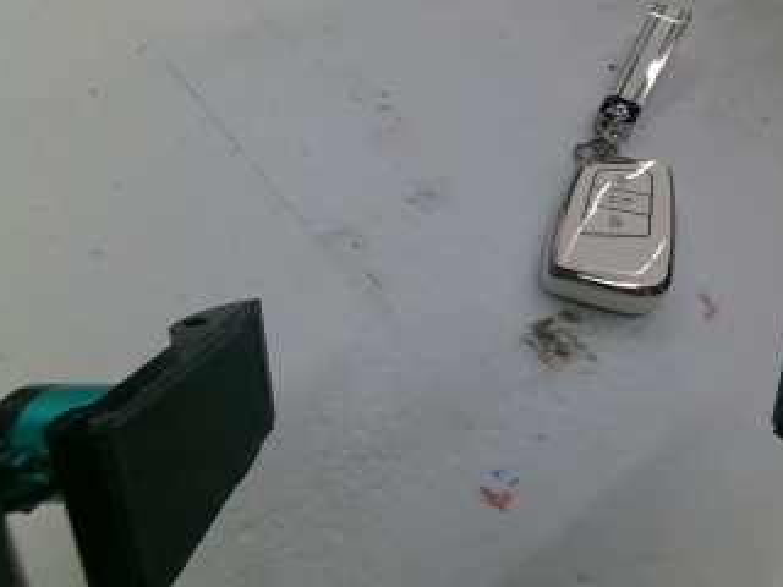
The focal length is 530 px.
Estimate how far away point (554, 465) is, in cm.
14.8
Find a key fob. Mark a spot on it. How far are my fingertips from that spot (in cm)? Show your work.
Where the fingertips would meet: at (515, 328), depth ≈ 11.4 cm
Key fob: at (612, 240), depth ≈ 17.4 cm
Forward = object depth - fingertip depth = 17.4 - 11.4 = 6.0 cm
Right of the fingertips ≈ 3.7 cm
Down from the fingertips ≈ -2.5 cm
Total distance = √(forward² + right² + down²) = √(6.0² + 3.7² + (-2.5)²) = 7.5 cm
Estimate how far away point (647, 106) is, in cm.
24.3
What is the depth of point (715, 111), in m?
0.245
